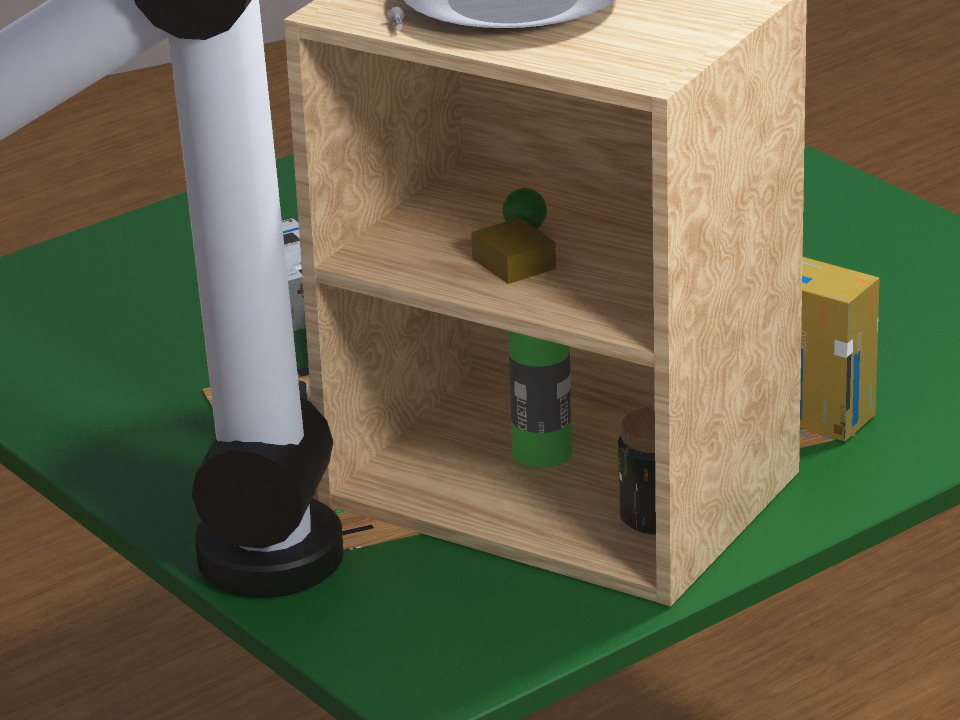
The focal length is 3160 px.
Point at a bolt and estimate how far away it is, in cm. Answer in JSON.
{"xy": [396, 17], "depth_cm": 283.9}
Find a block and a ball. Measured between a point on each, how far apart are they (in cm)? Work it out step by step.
Block: pixel (513, 250), depth ≈ 293.9 cm
Ball: pixel (525, 207), depth ≈ 300.5 cm
Offset in the image plane ≈ 4.5 cm
Depth offset = 300.5 - 293.9 = 6.6 cm
Straight-line distance = sqrt(offset in the image plane^2 + depth offset^2) = sqrt(4.5^2 + 6.6^2) = 8.0 cm
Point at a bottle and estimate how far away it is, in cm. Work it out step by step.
Position in the image: (540, 401)
Opposite edges: (510, 400), (570, 398)
Size in pixels = sqrt((570 - 510)^2 + (400 - 398)^2) = 60 px
Real size ≈ 5.9 cm
Depth = focal length * real size / size in pixels = 3160 * 5.9 / 60 = 310.7 cm
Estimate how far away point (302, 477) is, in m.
2.931
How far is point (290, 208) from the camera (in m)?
3.702
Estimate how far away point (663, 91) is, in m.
2.701
